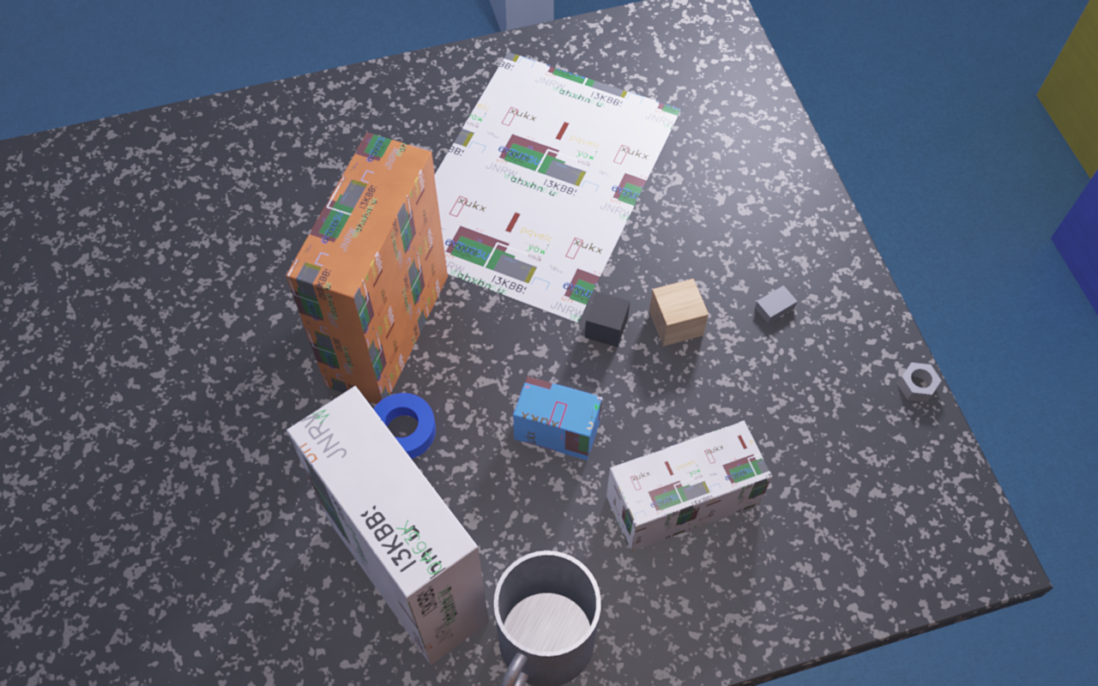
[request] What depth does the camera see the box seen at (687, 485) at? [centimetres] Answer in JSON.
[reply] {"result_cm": 99.2}
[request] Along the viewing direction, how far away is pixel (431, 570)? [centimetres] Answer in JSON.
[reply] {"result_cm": 81.8}
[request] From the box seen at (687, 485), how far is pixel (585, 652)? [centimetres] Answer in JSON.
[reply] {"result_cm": 16.8}
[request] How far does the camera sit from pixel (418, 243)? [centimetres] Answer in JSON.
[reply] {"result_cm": 104.2}
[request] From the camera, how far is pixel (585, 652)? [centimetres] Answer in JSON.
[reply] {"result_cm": 92.6}
